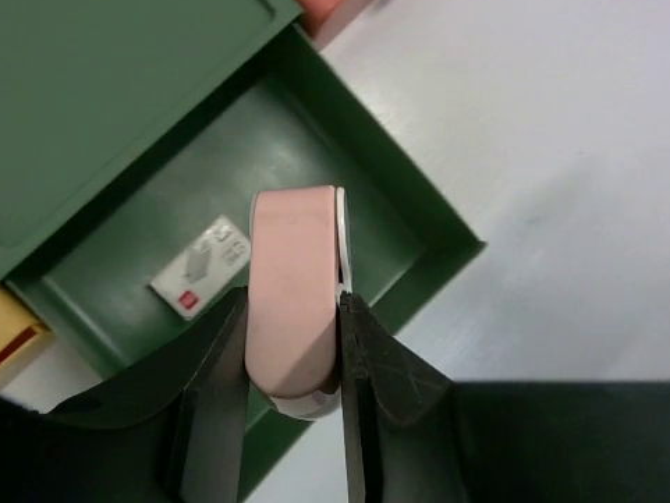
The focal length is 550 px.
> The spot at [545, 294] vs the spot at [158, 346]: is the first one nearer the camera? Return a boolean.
false
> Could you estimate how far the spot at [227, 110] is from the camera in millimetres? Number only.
318
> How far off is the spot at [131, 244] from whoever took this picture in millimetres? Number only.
298
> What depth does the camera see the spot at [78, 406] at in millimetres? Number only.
70
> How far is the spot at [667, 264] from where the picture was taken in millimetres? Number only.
397
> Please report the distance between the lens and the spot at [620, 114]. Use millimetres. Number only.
398
